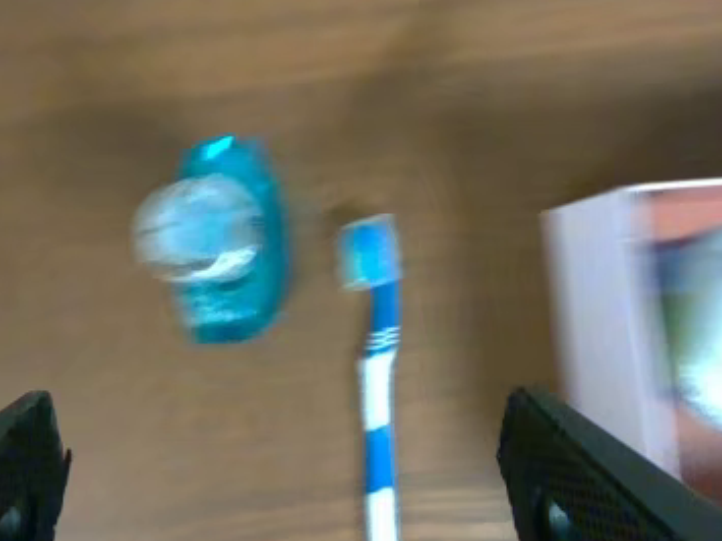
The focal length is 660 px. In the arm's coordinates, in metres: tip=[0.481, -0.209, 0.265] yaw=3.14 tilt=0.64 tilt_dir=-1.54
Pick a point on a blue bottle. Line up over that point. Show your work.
Blue bottle: at (210, 220)
Where the gripper would land: (300, 342)
Offset right in the image: about -0.026 m
Offset up in the image: about 0.044 m
Image right, in the arm's axes = (cos(yaw), sin(yaw)) = (cos(3.14), sin(3.14)) = (-1.000, 0.002)
Image up, in the arm's axes = (-sin(yaw), cos(yaw)) = (-0.002, -1.000)
Move = offset right * image right + offset up * image up = -0.026 * (-1.000, 0.002) + 0.044 * (-0.002, -1.000) = (0.026, -0.044) m
Goal = tip + move = (0.481, -0.209) + (0.026, -0.044) = (0.507, -0.253) m
Distance to move = sqrt(0.026^2 + (-0.044)^2) = 0.051 m
Lined up before the move (within 0.02 m)? 0.051 >= 0.02, so no
